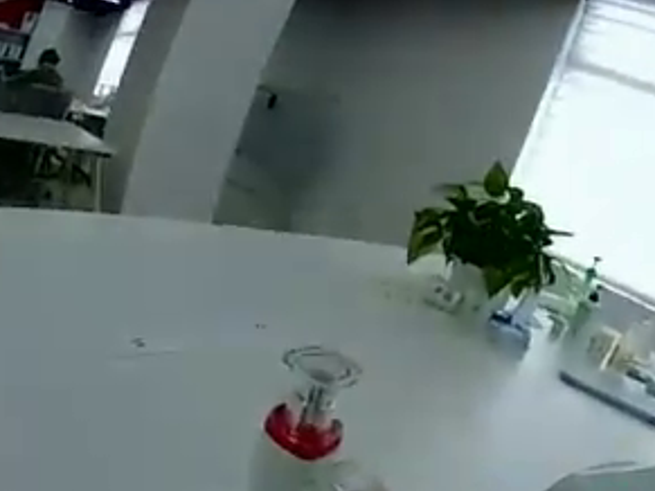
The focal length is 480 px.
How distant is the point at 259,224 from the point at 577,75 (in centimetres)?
230.0

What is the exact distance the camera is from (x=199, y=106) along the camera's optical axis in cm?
259.5

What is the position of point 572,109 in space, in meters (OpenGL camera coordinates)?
(1.255, 0.762, -2.210)

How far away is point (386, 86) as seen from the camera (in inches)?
113.53

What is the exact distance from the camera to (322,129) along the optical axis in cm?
314.8

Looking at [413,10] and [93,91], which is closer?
[413,10]

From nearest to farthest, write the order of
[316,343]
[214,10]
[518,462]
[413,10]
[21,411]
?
1. [21,411]
2. [518,462]
3. [316,343]
4. [214,10]
5. [413,10]

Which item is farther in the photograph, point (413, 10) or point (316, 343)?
point (413, 10)

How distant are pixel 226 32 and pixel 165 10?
1.401ft

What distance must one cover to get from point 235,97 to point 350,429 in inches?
100.49

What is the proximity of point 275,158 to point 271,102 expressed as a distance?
470 mm

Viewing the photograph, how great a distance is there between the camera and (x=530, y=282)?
1.066m

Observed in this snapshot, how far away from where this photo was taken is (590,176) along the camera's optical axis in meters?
2.139

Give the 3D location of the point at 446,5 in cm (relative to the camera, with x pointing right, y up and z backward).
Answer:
(67.7, 154.7, -269.2)

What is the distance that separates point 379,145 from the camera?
9.419ft

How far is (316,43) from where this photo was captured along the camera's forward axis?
3.287 m

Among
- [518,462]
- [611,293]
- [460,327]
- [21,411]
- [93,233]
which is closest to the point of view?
[21,411]

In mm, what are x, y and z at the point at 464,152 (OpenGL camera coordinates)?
(744, 531, -2537)

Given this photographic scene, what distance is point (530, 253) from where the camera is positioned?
1069mm

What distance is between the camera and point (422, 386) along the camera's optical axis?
65.2 centimetres

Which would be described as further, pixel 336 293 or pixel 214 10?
pixel 214 10

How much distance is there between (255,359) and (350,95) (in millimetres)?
2708

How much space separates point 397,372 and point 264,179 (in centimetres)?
289.7
